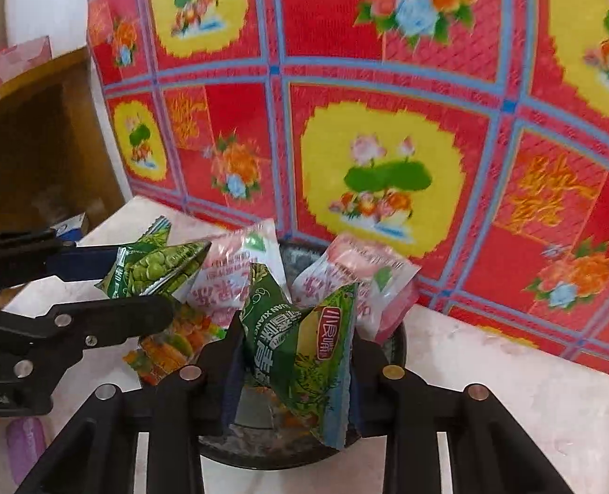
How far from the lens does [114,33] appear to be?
0.200 m

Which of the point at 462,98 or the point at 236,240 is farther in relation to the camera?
the point at 236,240

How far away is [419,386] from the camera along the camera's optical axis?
7.0 centimetres

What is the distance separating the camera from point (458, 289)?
19.7cm

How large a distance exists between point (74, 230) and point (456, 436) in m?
0.657

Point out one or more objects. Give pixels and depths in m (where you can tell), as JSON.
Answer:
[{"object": "dark plate", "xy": [247, 454], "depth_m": 0.117}, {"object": "pink packets", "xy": [355, 276]}]

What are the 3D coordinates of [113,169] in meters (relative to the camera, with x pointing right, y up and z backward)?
(-0.311, 0.127, -0.381)

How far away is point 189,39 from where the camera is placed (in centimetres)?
17.4

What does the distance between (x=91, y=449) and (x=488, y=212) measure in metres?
0.211

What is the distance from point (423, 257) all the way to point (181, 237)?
22.6 centimetres

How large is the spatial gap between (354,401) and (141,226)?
0.306 m

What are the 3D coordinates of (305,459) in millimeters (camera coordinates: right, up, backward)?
(2, -104, -113)

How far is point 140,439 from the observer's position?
4.79 inches

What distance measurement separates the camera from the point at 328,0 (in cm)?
11.8

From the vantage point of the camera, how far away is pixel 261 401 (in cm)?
14.7

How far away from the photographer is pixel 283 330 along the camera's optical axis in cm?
9.2

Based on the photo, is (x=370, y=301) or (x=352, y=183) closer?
(x=370, y=301)

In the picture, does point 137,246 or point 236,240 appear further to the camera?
point 236,240
